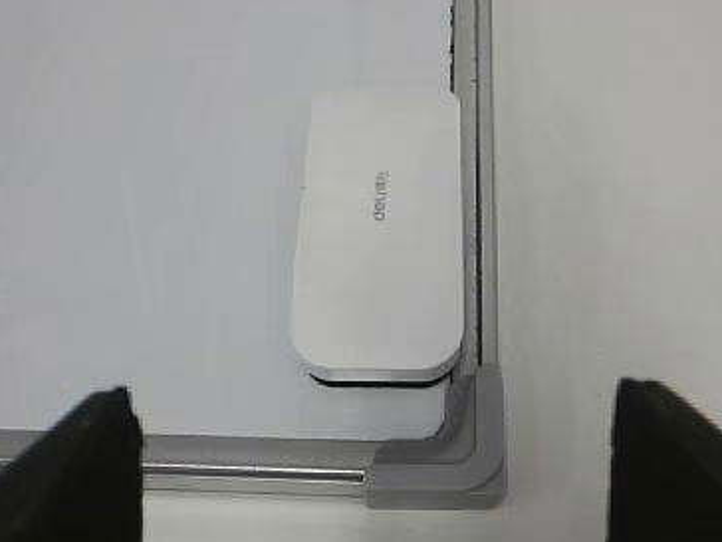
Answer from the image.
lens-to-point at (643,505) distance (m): 0.11
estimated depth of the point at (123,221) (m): 0.41
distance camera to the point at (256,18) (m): 0.47
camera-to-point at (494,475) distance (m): 0.34
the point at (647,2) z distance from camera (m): 0.47
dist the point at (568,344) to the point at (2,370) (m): 0.22
